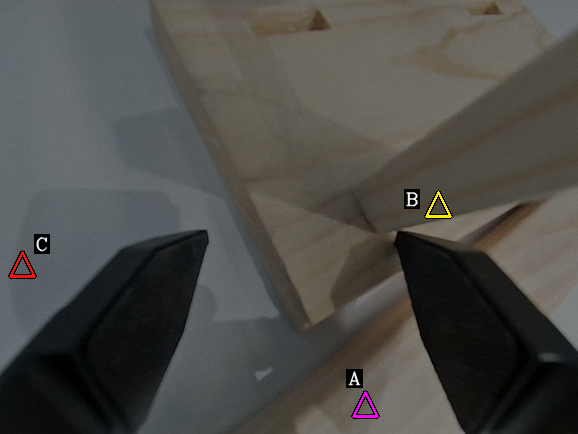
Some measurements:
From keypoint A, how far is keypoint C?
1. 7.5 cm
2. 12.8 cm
2
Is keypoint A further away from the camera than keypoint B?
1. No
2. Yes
2
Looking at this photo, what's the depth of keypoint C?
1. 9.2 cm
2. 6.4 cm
1
